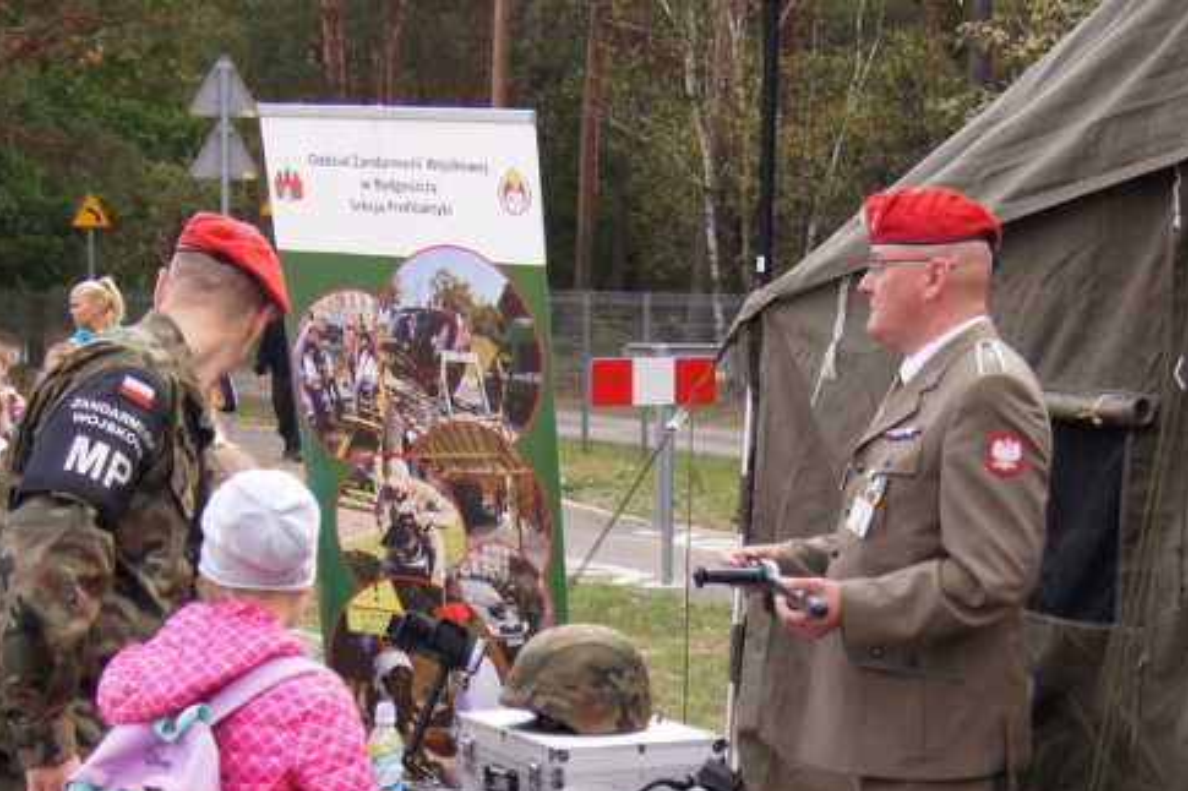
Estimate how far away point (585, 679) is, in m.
4.60
